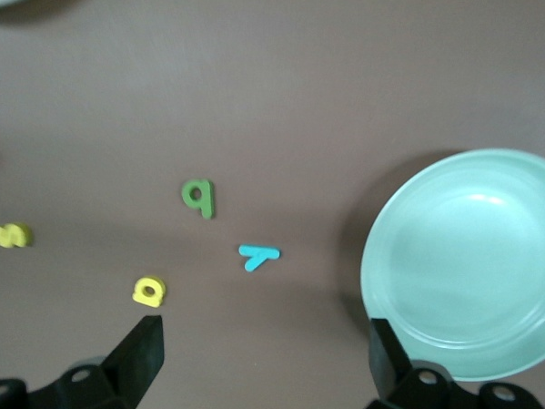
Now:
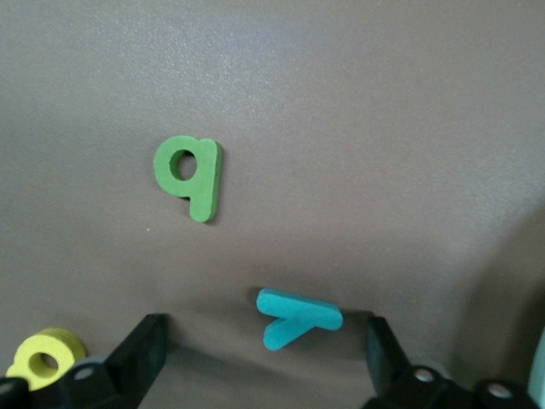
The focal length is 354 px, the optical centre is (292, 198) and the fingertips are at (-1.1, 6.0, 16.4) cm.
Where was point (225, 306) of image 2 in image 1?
[224, 254]
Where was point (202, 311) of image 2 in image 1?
[214, 258]
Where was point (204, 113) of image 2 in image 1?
[201, 167]
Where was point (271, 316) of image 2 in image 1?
[246, 256]
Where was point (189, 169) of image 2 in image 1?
[198, 195]
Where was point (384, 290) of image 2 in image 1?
[298, 236]
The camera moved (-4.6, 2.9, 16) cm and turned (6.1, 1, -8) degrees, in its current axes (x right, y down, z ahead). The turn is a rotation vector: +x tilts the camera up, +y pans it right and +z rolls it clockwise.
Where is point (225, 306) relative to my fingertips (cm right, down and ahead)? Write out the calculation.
Same point in image 1: (224, 254)
Lens distortion: small
Corrected for the turn = (224, 254) rotated by (-6.1, -1, 8) degrees = (206, 283)
Disparity in y = 283 - 306 = -23 px
Pixels from centre = 283 - 198 = 85 px
Depth = (focal length * move down - pixels from centre * move ahead) / disparity = (354 * 2.9 - 85 * 16) / (-23) = (1026.6 - 1360) / (-23) = -333.4 / (-23) = 14.5 cm
Right of the camera = (x - centre x) * depth / focal length = (225 - 292) * 14.5 / 354 = -2.7 cm
Down from the camera = (y - centre y) * depth / focal length = (306 - 198) * 14.5 / 354 = 4.4 cm
From the fingertips = (right, down, depth) - fingertips = (-2.7, 4.4, 14.5) - (-1.1, 6.0, 16.4) = (-1.6, -1.6, -1.9) cm
Between the fingers? no
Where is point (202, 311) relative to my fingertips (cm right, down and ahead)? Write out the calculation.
Same point in image 1: (214, 258)
Lens distortion: small
Corrected for the turn = (214, 258) rotated by (-6.1, -1, 8) degrees = (195, 286)
Disparity in y = 286 - 311 = -25 px
Pixels from centre = 286 - 198 = 88 px
Depth = (focal length * move down - pixels from centre * move ahead) / disparity = (354 * 2.9 - 88 * 16) / (-25) = (1026.6 - 1408) / (-25) = -381.4 / (-25) = 15.3 cm
Right of the camera = (x - centre x) * depth / focal length = (202 - 292) * 15.3 / 354 = -3.9 cm
Down from the camera = (y - centre y) * depth / focal length = (311 - 198) * 15.3 / 354 = 4.9 cm
From the fingertips = (right, down, depth) - fingertips = (-3.9, 4.9, 15.3) - (-1.1, 6.0, 16.4) = (-2.8, -1.1, -1.1) cm
Between the fingers? maybe
